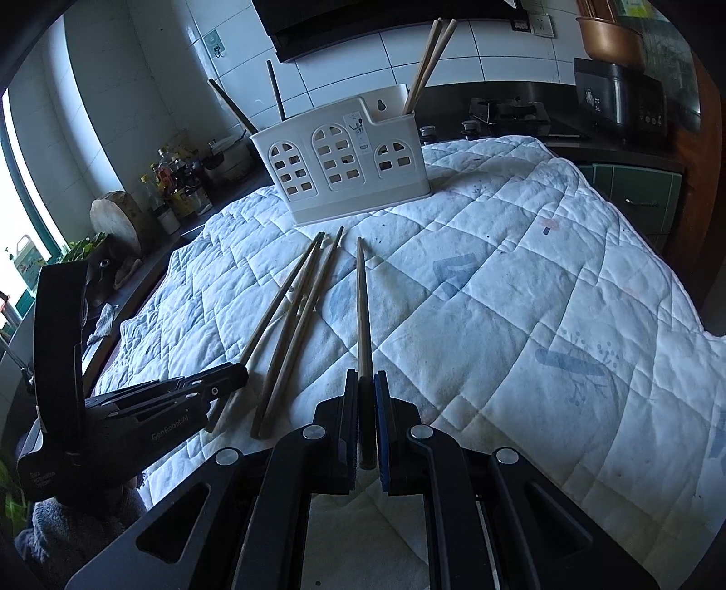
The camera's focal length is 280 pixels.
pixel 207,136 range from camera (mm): 946
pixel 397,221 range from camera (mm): 293
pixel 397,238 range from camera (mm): 270
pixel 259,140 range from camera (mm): 275
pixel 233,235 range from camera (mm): 434
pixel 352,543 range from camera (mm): 104
